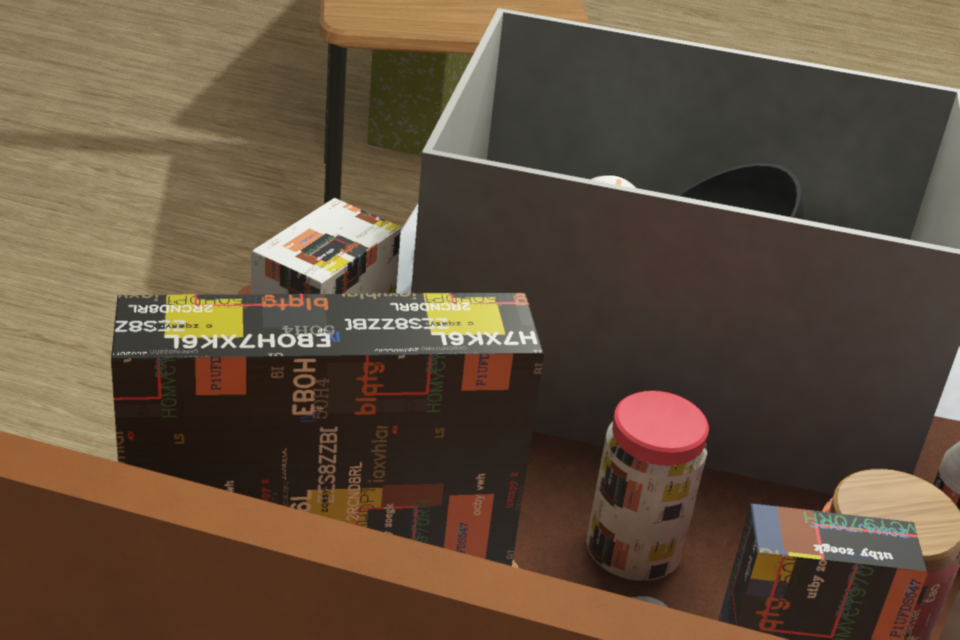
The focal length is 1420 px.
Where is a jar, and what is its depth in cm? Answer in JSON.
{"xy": [647, 485], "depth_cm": 90.3}
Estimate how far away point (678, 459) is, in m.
0.90
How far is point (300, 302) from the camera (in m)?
0.69
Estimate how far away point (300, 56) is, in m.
3.16
